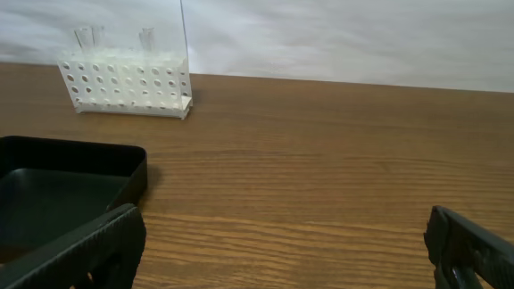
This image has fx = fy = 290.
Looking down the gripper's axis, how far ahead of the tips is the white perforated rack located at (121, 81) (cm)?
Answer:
~34.5 cm.
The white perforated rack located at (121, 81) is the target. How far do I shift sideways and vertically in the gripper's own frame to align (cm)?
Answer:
25.1 cm to the left, 6.4 cm down.
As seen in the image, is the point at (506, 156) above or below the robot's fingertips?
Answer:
Above.
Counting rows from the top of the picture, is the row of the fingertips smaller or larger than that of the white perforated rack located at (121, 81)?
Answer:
Larger.
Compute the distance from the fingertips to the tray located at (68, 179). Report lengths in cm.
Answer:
~34.5 cm.
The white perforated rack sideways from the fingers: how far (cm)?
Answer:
25.1 cm to the left.
